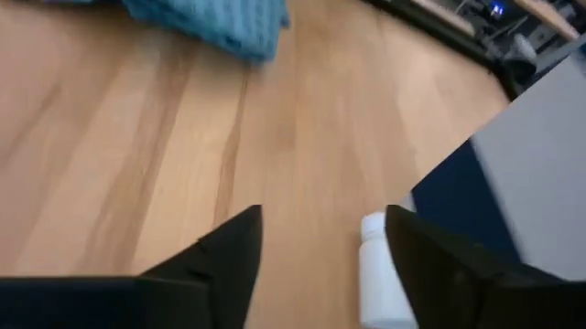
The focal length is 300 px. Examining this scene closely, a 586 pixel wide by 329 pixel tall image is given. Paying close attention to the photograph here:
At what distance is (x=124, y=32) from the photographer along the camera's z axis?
8.87 inches

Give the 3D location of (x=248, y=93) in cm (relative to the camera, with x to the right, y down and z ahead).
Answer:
(-3.9, -6.2, 25.2)

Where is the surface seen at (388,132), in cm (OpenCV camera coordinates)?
(10.0, -3.6, 31.4)

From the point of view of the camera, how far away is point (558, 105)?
15.6 cm

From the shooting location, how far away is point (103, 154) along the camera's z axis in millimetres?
174

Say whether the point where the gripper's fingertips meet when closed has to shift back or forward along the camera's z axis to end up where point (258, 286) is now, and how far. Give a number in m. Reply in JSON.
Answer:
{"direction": "forward", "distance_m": 0.068}

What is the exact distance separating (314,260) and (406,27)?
44.8 cm

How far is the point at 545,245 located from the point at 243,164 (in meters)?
0.180

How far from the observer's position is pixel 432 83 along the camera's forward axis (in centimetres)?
42.2

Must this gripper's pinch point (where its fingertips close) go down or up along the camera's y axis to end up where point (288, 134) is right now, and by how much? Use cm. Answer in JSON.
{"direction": "up", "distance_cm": 4.5}

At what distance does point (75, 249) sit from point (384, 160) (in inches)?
9.69

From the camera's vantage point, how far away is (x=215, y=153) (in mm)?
209

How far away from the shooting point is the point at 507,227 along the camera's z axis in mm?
164

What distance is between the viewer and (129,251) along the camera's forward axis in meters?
0.156

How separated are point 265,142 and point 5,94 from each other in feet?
0.516

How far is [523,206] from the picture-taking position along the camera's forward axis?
0.522 feet

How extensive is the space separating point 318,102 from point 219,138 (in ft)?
0.370

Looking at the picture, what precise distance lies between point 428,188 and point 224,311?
203 millimetres

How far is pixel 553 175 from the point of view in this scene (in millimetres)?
149

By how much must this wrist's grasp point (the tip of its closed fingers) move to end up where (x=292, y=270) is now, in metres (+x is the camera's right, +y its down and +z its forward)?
(-0.012, 0.049, 0.082)

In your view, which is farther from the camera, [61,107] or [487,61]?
[487,61]

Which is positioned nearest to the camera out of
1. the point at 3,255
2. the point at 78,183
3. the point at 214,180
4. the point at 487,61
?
the point at 3,255

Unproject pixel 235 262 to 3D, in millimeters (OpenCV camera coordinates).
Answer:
(-15, 24, 73)

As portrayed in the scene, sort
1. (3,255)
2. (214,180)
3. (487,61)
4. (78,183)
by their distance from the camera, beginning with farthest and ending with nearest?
(487,61) > (214,180) > (78,183) > (3,255)

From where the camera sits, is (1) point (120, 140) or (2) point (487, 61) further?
(2) point (487, 61)

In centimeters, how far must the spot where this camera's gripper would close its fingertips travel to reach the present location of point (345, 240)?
12.1

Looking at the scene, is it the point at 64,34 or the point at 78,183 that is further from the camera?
the point at 64,34
